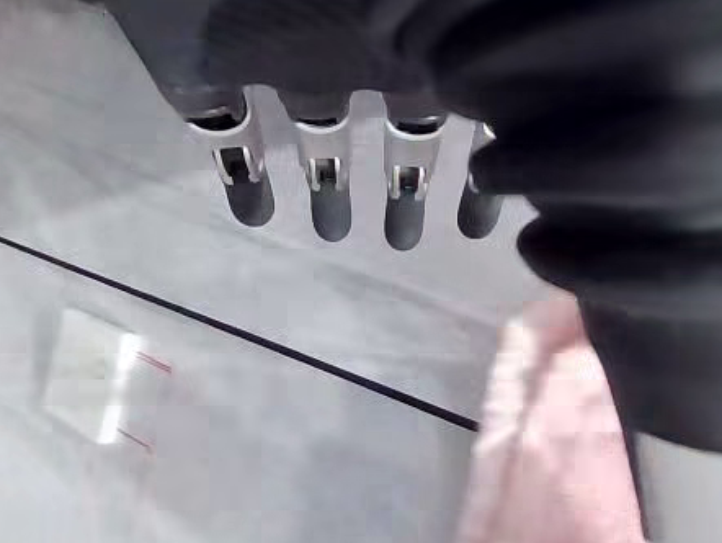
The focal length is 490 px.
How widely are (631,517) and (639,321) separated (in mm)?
138

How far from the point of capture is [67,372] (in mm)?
381

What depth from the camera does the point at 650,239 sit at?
50 mm

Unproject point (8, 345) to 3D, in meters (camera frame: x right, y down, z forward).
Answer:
(-0.296, 0.063, 0.425)

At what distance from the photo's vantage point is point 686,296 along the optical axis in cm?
4.7

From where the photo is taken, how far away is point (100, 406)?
36.1 centimetres

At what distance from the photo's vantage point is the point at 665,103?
0.04m

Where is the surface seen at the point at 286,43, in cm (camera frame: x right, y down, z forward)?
(-1.1, -3.4, 7.6)

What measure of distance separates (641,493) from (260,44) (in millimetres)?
87

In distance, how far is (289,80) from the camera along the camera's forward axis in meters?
0.09

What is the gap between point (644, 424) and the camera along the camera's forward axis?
6.0 cm

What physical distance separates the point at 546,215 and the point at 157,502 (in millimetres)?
348

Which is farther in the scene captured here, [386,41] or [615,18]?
[386,41]

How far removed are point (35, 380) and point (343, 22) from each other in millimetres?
441

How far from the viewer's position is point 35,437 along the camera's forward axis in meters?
0.40

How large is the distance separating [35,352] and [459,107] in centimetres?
44.7

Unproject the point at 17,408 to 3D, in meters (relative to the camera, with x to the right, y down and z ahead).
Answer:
(-0.283, 0.113, 0.413)

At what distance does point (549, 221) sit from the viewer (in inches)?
2.44
